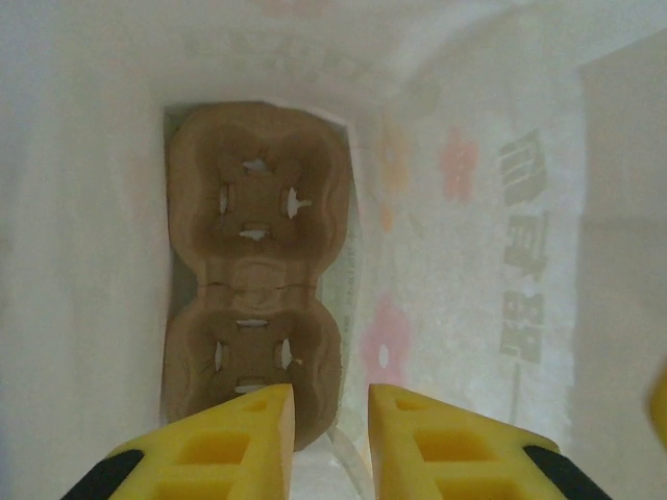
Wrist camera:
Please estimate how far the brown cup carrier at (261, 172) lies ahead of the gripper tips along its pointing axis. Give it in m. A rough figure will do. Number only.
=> 0.20
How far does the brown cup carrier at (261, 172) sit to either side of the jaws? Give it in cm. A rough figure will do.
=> 5 left
